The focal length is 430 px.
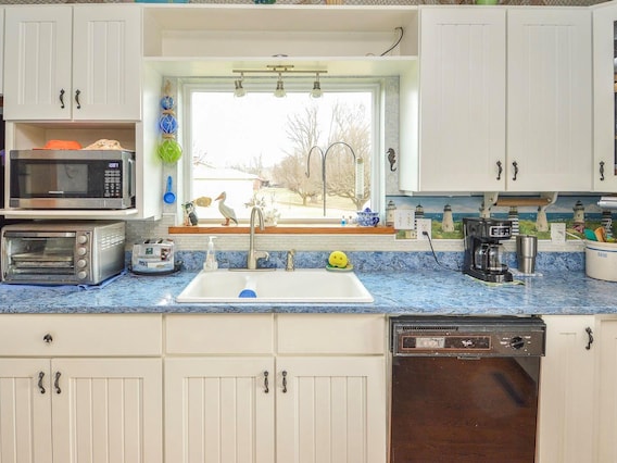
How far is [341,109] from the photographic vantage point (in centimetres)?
246

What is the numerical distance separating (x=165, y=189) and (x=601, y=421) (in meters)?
2.26

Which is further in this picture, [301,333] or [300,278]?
[300,278]

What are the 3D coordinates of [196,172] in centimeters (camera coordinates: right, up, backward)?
(-65, 34, -246)

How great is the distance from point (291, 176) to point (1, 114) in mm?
1497

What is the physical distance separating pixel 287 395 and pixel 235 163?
136 cm

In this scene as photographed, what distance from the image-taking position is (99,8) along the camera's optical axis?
1.92 metres

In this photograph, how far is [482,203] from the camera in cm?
235

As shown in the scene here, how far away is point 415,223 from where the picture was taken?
2347 mm

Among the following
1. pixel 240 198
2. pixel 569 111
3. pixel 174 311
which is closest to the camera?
pixel 174 311

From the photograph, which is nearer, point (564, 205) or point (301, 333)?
point (301, 333)

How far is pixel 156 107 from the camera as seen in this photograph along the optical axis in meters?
2.19

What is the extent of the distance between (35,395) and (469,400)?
1678 mm

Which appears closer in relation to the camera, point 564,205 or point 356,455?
point 356,455

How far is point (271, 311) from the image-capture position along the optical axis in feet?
5.40

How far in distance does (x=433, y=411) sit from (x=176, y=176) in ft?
5.59

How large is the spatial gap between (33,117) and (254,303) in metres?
1.35

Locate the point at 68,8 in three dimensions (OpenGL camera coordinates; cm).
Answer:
(-109, 102, -191)

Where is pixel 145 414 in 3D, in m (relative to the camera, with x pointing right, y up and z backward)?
(-0.64, -0.72, -1.65)

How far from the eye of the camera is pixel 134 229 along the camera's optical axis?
2.31 m

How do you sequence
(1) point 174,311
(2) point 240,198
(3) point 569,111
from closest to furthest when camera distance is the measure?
(1) point 174,311 < (3) point 569,111 < (2) point 240,198

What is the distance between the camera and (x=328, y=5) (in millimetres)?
2041

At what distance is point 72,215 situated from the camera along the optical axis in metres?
1.91
